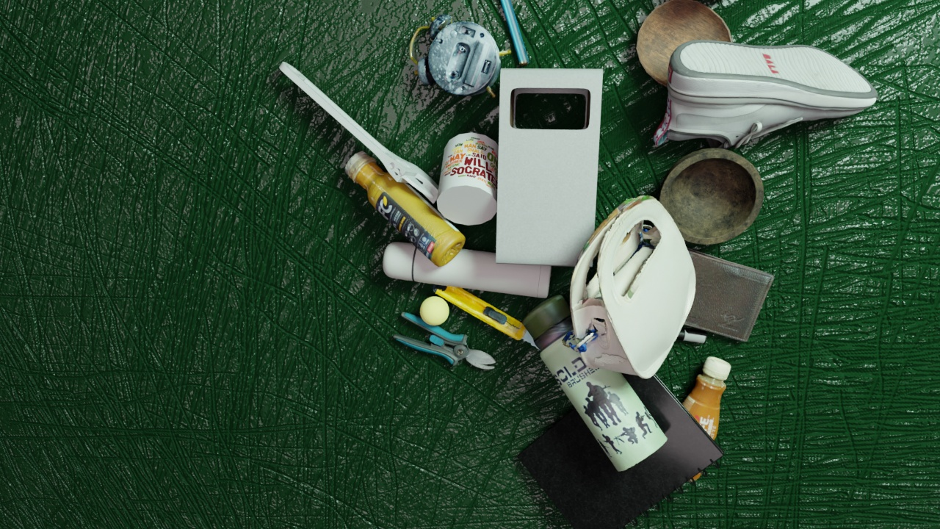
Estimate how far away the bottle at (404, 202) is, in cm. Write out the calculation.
Edges: (349, 158), (456, 255)
Physical size parallel to the image plane: about 18.9 cm
Apparent size = sqrt((456 - 349)^2 + (255 - 158)^2) = 144 px
Focal length: about 670 px
Depth = focal length * physical size / apparent size = 670 * 18.9 / 144 = 87.9 cm
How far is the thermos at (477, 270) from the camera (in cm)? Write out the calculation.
Edges: (382, 258), (550, 279)
Physical size parallel to the image plane: about 22.8 cm
Apparent size = sqrt((550 - 382)^2 + (279 - 258)^2) = 169 px
Depth = focal length * physical size / apparent size = 670 * 22.8 / 169 = 90.4 cm
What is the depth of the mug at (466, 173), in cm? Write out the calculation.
Edges: (468, 132), (466, 225)
Physical size parallel to the image plane: about 11.9 cm
Apparent size = sqrt((468 - 466)^2 + (225 - 132)^2) = 93 px
Depth = focal length * physical size / apparent size = 670 * 11.9 / 93 = 85.7 cm
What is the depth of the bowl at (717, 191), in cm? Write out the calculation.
Edges: (659, 196), (764, 196)
Physical size parallel to the image plane: about 13.1 cm
Apparent size = 764 - 659 = 105 px
Depth = focal length * physical size / apparent size = 670 * 13.1 / 105 = 83.6 cm
